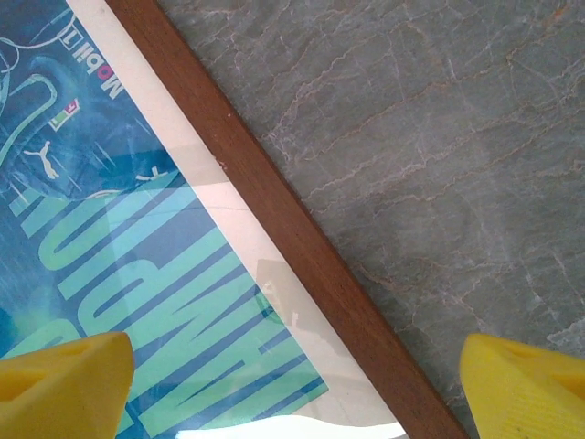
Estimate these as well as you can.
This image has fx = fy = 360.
The picture puts pixel (153,208) at a depth of 20 cm.
The camera is separated from pixel (175,50) by 19 cm.
By my estimate, pixel (409,386) is 17 cm from the camera.
The Euclidean distance from pixel (339,102) to pixel (409,386) measures 14 cm.
